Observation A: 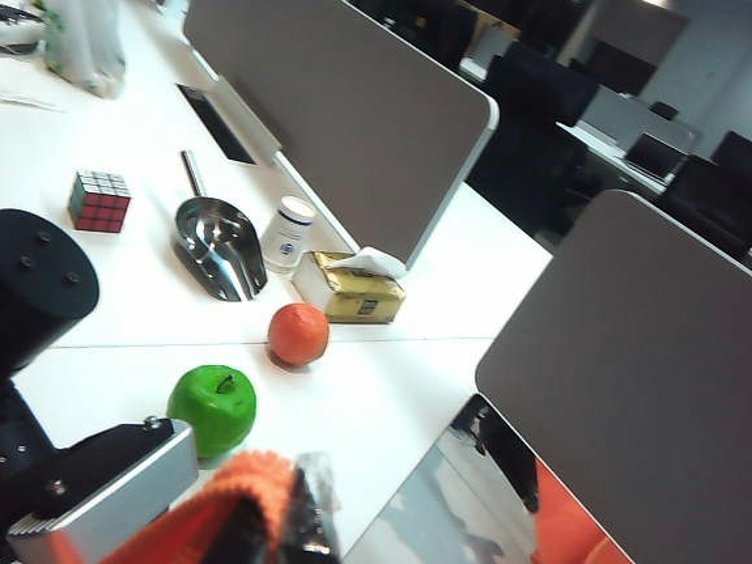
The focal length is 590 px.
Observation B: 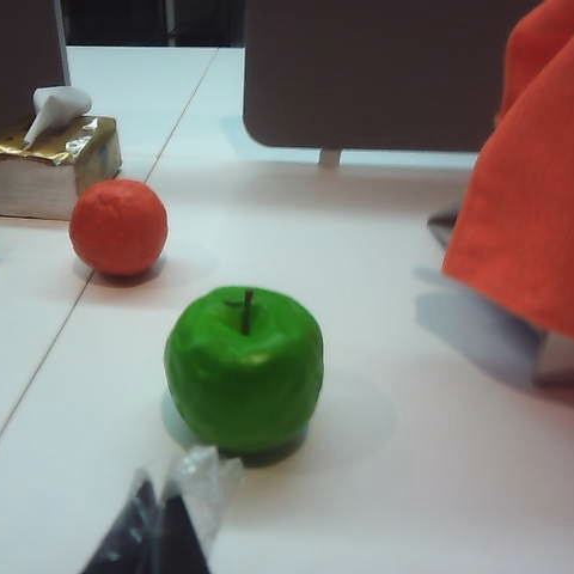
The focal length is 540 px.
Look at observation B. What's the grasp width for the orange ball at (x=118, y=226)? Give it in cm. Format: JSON {"answer_cm": 7.1}
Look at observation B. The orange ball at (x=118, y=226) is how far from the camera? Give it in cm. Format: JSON {"answer_cm": 38.1}
